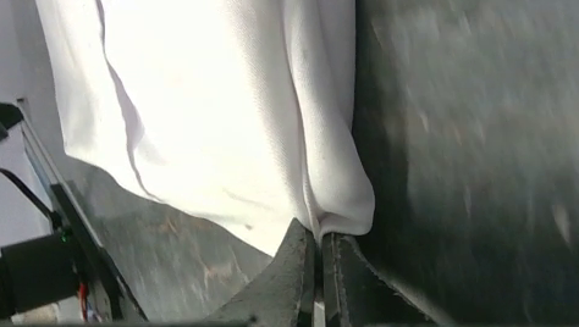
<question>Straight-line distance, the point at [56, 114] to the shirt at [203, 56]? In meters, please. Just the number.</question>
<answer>0.399</answer>
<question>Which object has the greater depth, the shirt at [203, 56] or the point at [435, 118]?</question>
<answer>shirt at [203, 56]</answer>
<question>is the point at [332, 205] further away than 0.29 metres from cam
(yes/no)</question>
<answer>no</answer>
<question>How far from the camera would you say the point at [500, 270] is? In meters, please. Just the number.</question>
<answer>0.106</answer>
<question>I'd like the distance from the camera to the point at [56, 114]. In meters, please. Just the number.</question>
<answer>0.497</answer>
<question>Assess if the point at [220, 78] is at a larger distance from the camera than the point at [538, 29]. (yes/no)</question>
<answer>yes</answer>
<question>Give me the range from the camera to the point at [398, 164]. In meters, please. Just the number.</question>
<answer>0.125</answer>
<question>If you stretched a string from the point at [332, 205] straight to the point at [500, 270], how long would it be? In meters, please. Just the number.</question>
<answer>0.042</answer>
